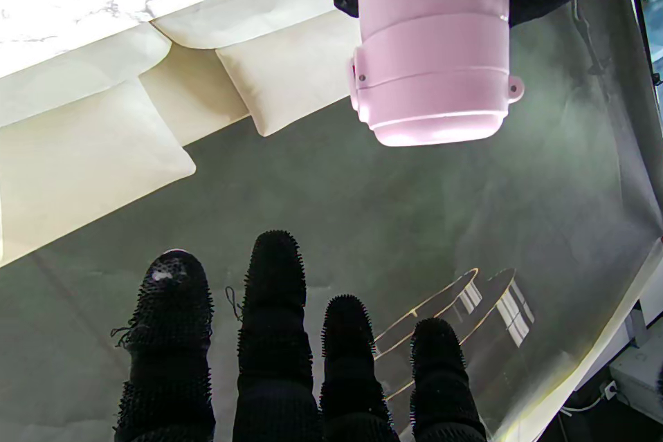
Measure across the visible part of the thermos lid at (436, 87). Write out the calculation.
Physical size ≈ 5.0 cm
Endpoints: (429, 17), (443, 143)
Size in pixels = sqrt((443 - 429)^2 + (143 - 17)^2) = 127 px
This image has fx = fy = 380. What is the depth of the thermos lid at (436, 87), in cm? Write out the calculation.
Depth = focal length * physical size / size in pixels = 380 * 5.0 / 127 = 15.0 cm
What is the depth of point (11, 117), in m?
0.45
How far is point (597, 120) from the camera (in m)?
1.07
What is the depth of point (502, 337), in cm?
87.4
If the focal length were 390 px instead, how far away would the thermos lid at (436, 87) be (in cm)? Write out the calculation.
Depth = focal length * physical size / size in pixels = 390 * 5.0 / 127 = 15.4 cm
